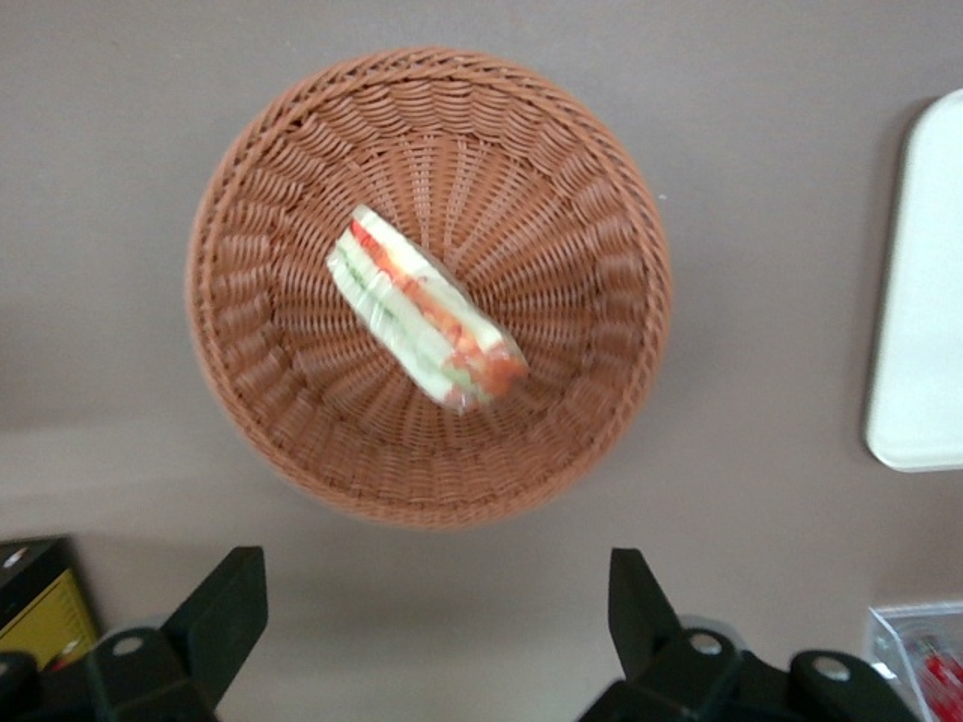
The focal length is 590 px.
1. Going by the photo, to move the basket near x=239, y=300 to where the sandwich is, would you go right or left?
right
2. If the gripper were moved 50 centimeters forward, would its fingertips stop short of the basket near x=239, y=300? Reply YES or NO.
NO
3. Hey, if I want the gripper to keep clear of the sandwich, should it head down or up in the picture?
down
